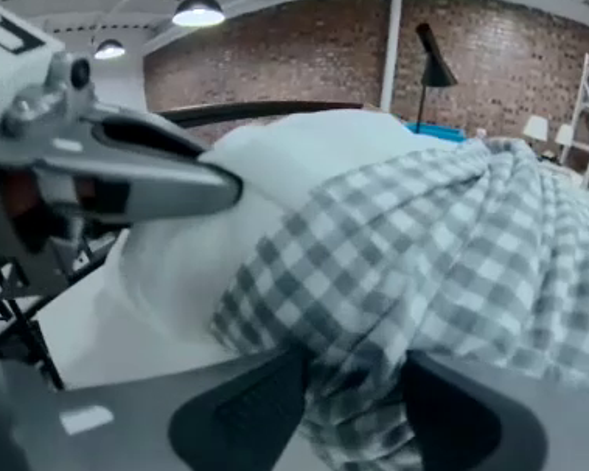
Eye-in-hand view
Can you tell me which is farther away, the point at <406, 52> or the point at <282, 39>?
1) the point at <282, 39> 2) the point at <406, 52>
1)

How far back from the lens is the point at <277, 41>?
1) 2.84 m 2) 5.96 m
1)

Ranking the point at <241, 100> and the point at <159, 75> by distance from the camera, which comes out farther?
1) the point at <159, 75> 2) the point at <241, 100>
1)

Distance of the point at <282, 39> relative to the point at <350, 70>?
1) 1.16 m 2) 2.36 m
1)

